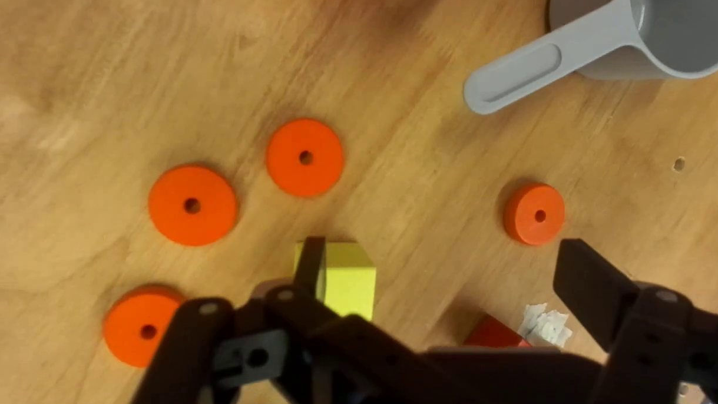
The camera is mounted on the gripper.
How far back from the lens is the wooden table at (416, 170)?
Answer: 23.3 cm, roughly.
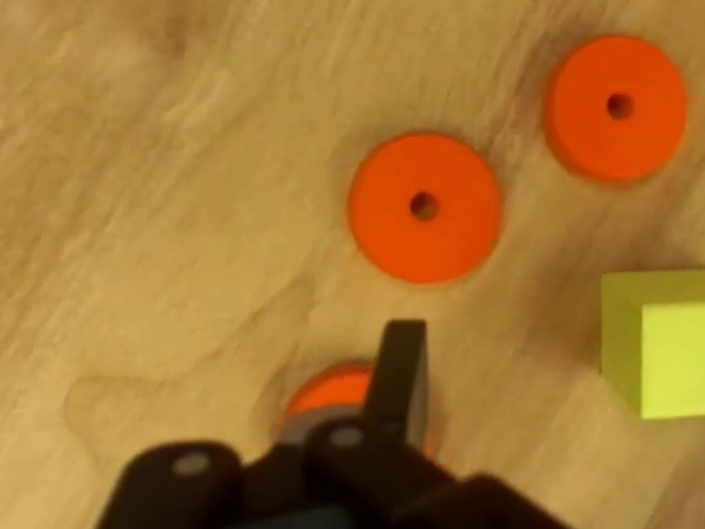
How far back from the lens is the surface at (21, 468)?
Answer: 21.9 cm, roughly.
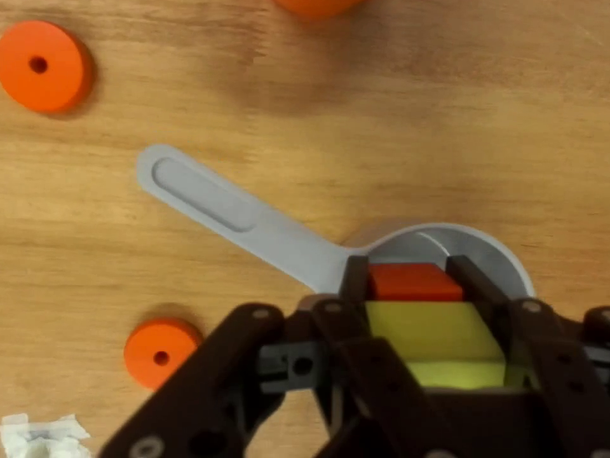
How far back from the lens is the handle at (205, 193)?
Answer: 16.9 cm, roughly.
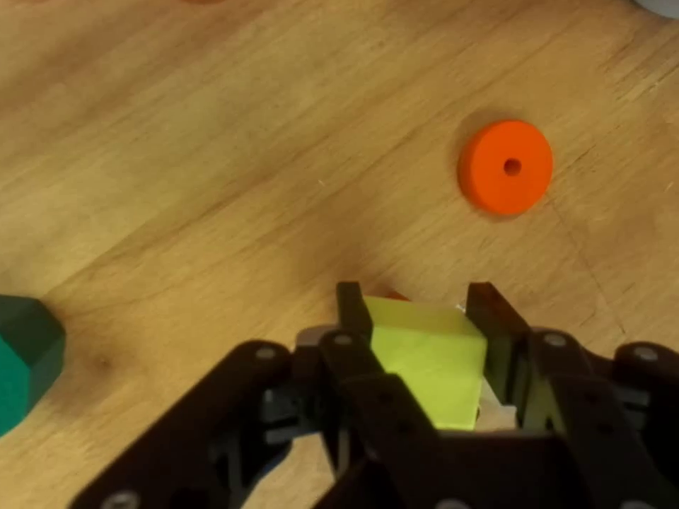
How far back from the lens is the yellow block at (427, 367)?
Answer: 14.9 cm, roughly.
